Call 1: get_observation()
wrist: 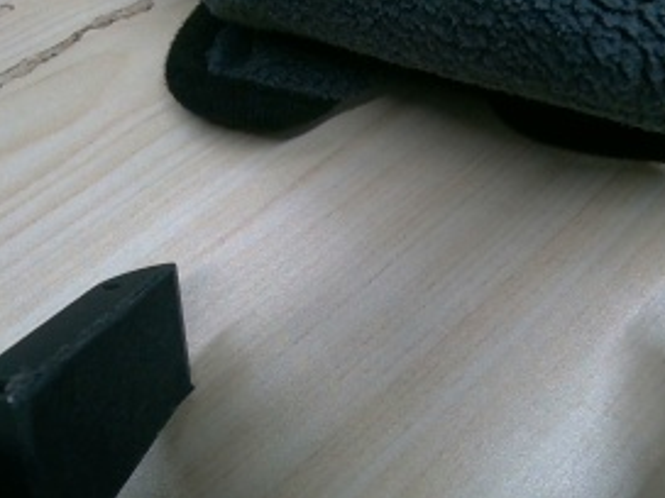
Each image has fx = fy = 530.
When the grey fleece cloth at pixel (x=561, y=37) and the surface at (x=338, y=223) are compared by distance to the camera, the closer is the grey fleece cloth at pixel (x=561, y=37).
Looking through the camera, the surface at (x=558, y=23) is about 0.08 m away.
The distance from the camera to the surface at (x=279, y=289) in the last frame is 0.11 m.
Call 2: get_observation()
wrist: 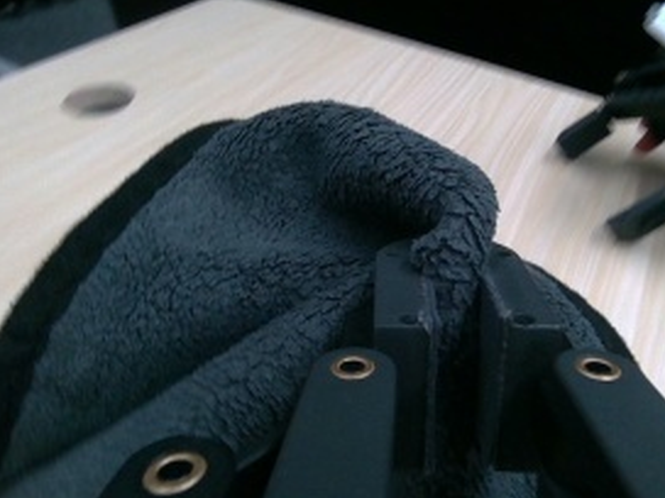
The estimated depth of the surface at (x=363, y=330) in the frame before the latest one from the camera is 0.10 m.
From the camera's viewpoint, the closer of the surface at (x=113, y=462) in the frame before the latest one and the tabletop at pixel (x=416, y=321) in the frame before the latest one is the surface at (x=113, y=462) in the frame before the latest one.
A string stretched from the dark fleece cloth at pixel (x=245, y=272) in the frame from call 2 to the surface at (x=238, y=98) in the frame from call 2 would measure 0.34 m.
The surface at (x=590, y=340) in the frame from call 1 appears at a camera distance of 0.10 m.
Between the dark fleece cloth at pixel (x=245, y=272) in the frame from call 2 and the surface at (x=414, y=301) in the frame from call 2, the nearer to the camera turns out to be the surface at (x=414, y=301) in the frame from call 2.
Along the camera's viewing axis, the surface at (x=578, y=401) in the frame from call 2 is 0.06 m out.
